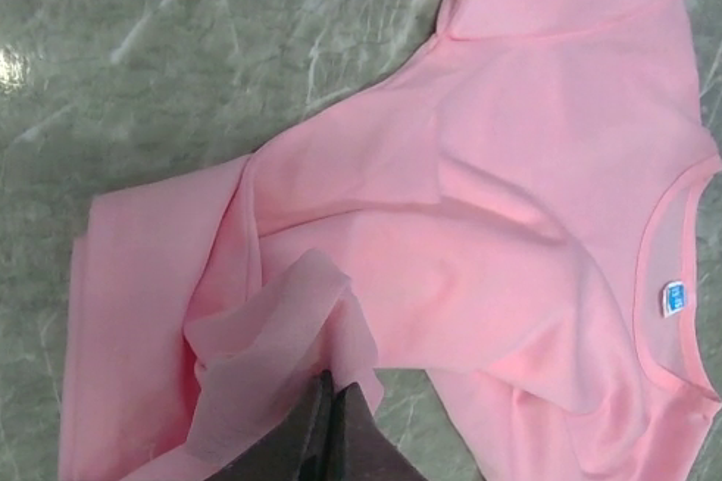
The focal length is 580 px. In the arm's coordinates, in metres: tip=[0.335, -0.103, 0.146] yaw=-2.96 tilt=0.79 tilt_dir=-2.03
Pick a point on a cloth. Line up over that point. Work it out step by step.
Cloth: pixel (268, 356)
Where the gripper would land: (218, 306)
Error right in the image ≈ -0.012 m (as if seen from straight overhead; perspective puts the point's pixel right of the landing spot)
Error up in the image ≈ 0.006 m (as if seen from straight overhead; perspective puts the point's pixel below the landing spot)
Image right, in the arm's axes = (cos(yaw), sin(yaw)) = (cos(-2.96), sin(-2.96)) = (-0.984, -0.181)
Image up, in the arm's axes = (-sin(yaw), cos(yaw)) = (0.181, -0.984)
Move = error right × image right + error up × image up = -0.012 × (-0.984, -0.181) + 0.006 × (0.181, -0.984) = (0.013, -0.004) m
Target = tip + move = (0.335, -0.103) + (0.013, -0.004) = (0.348, -0.107) m
Length of the move = √(0.013² + (-0.004)²) = 0.014 m
Lined up to begin with (within 0.02 m)? 0.014 < 0.02, so yes
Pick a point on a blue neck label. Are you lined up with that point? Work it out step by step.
Blue neck label: pixel (677, 299)
Where the gripper would land: (218, 306)
Error right in the image ≈ 0.371 m
Error up in the image ≈ -0.044 m
Image right, in the arm's axes = (cos(yaw), sin(yaw)) = (cos(-2.96), sin(-2.96)) = (-0.984, -0.181)
Image up, in the arm's axes = (-sin(yaw), cos(yaw)) = (0.181, -0.984)
Move = error right × image right + error up × image up = 0.371 × (-0.984, -0.181) + (-0.044) × (0.181, -0.984) = (-0.373, -0.024) m
Target = tip + move = (0.335, -0.103) + (-0.373, -0.024) = (-0.038, -0.127) m
Length of the move = √((-0.373)² + (-0.024)²) = 0.374 m
Lined up (within 0.02 m)? 0.374 ≥ 0.02, so no
